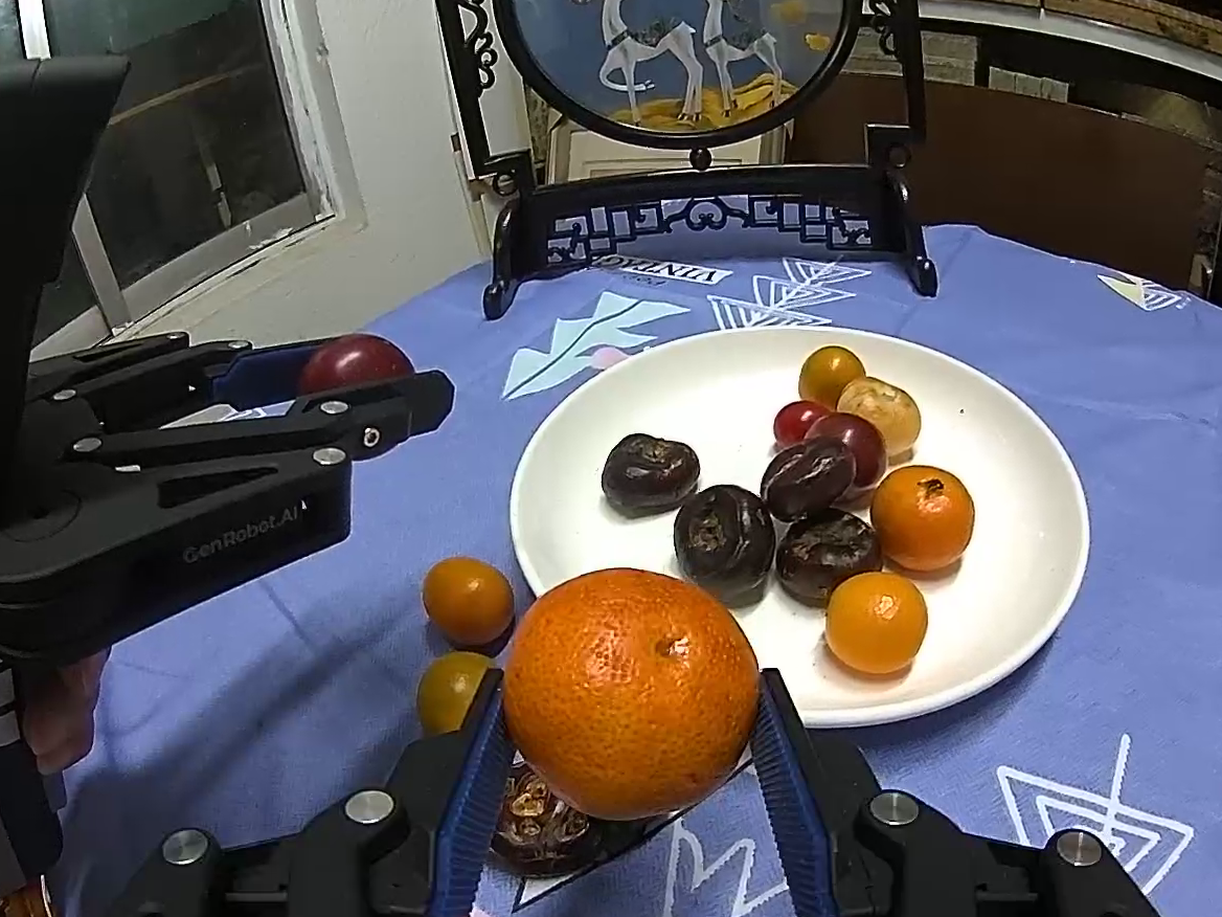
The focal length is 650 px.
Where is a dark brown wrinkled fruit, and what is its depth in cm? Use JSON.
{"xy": [826, 549], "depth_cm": 23.4}
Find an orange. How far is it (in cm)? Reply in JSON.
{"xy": [628, 676], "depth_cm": 9.8}
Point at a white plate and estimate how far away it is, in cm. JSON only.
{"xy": [715, 393], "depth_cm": 35.3}
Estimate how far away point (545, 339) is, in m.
0.472
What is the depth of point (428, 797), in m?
0.078
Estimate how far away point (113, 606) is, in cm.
8.2
